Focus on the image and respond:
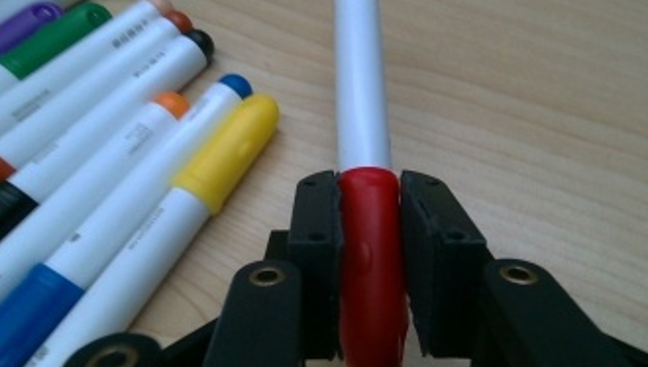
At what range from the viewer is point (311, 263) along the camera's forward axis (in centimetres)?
7.3

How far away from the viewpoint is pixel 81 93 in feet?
0.514

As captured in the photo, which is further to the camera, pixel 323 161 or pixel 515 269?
pixel 323 161

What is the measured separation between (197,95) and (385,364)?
131mm

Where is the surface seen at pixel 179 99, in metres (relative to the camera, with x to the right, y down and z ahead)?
(-0.053, -0.031, 0.157)

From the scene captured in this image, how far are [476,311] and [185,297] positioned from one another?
9.1cm

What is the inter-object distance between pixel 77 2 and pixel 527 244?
0.220m

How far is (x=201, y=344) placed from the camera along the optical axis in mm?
66

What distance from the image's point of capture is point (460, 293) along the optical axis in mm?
74

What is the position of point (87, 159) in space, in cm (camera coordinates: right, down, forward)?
(-8.0, -0.8, 14.6)

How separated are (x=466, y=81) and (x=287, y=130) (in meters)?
0.077

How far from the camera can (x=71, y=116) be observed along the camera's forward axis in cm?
15.4

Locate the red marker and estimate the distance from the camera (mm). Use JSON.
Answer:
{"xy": [360, 89], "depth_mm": 124}

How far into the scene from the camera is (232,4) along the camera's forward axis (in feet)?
0.666

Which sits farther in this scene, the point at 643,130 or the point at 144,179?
the point at 643,130

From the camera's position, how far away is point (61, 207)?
5.26 inches

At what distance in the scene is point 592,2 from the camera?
0.655 feet

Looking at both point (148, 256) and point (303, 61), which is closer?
point (148, 256)
